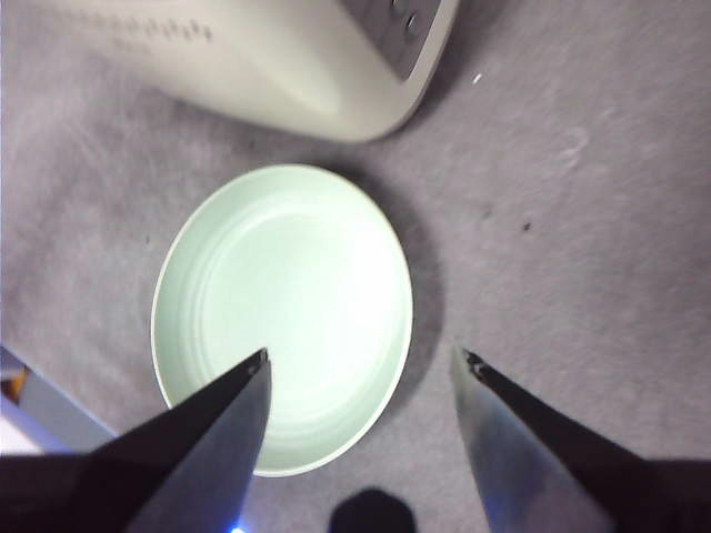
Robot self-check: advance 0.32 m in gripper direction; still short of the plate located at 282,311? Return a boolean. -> False
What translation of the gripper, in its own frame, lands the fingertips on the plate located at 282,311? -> Left by 0.056 m, then down by 0.084 m, then forward by 0.198 m
